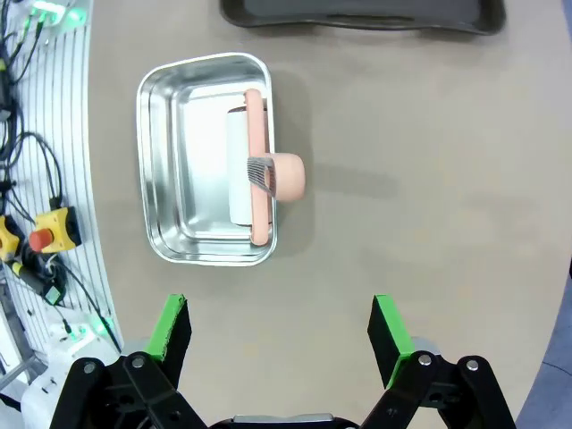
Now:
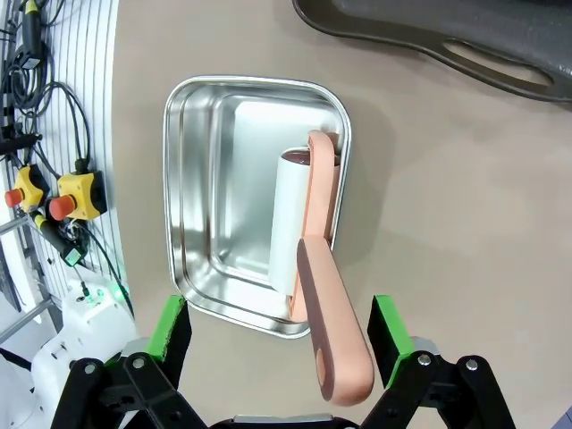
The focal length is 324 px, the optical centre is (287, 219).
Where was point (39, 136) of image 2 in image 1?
[13, 183]
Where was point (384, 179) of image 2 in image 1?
[307, 123]
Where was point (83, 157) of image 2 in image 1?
[56, 196]
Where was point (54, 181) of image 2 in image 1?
[28, 227]
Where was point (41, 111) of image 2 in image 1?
[13, 161]
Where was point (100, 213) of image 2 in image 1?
[76, 245]
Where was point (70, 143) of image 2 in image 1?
[42, 187]
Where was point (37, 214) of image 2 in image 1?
[15, 262]
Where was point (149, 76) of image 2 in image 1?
[118, 89]
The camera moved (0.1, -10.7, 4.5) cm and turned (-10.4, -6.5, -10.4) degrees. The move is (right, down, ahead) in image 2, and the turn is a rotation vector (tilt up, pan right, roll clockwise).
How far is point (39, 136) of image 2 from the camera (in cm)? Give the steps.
In image 1: (13, 183)
Lens distortion: too large to triangulate
Estimated depth ≈ 48.9 cm
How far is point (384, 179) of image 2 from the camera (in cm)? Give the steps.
In image 1: (307, 123)
Lens distortion: small
Corrected for the turn = (307, 123) rotated by (10.4, 6.5, 10.4) degrees = (372, 62)
Disparity in y = 62 − 179 = -117 px
Pixels from centre = 62 − 219 = -157 px
Depth = (focal length × move down − pixels from centre × move ahead) ÷ disparity = (324 × (-10.7) − (-157) × 4.5) ÷ (-117) = (-3466.8 − (-706.5)) ÷ (-117) = -2760.3 ÷ (-117) = 23.6 cm
